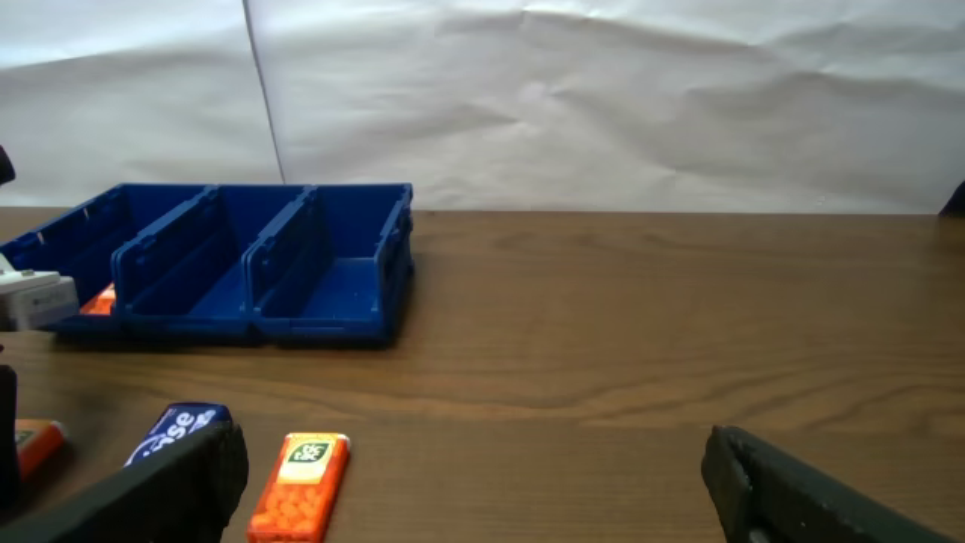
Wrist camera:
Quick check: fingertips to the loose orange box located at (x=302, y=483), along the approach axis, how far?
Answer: About 4.1 inches
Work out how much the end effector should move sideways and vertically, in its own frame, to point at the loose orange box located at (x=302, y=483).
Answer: Left: 3.8 inches and down: 5.8 inches
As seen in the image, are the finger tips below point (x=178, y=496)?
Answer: No
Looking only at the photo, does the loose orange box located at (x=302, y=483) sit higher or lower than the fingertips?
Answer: Lower
